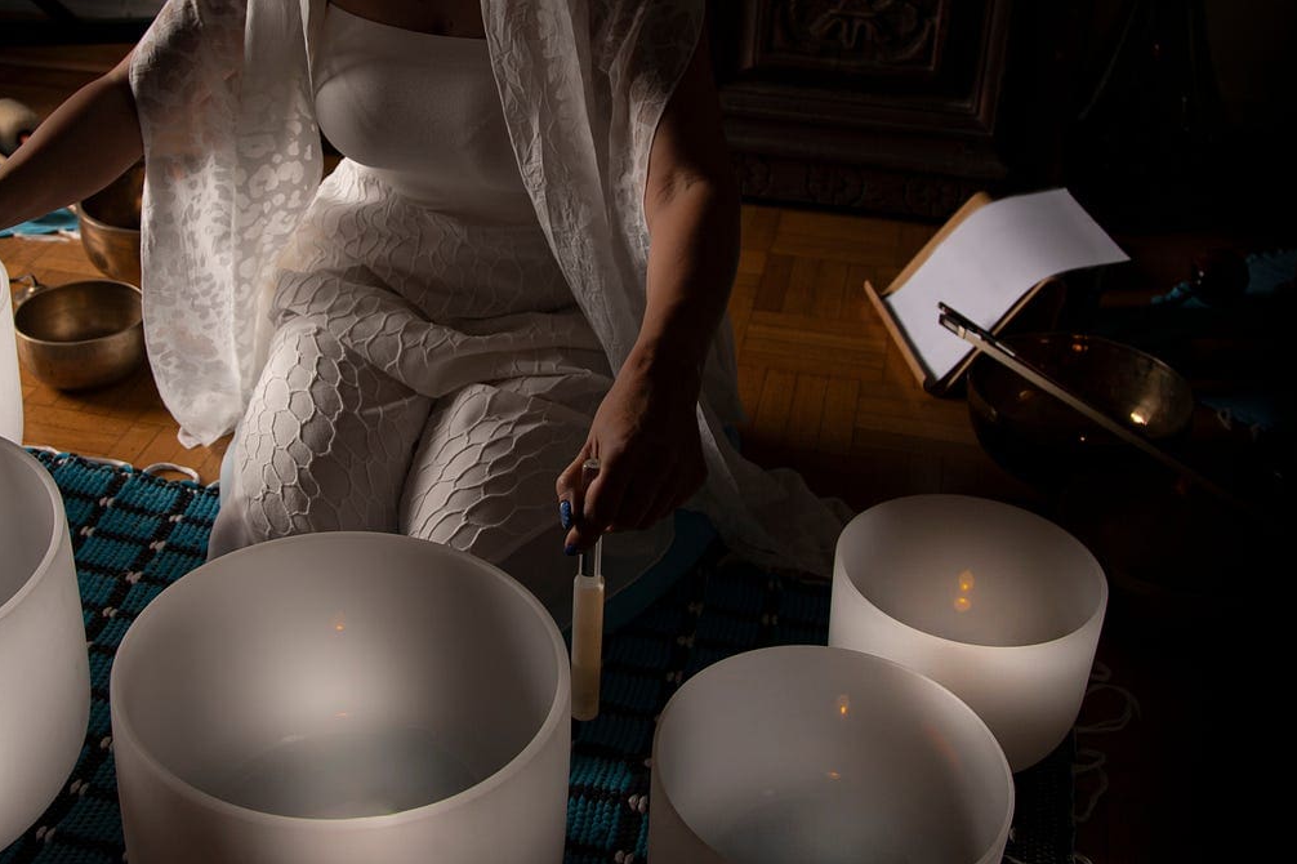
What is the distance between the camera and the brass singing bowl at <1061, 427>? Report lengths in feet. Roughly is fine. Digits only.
7
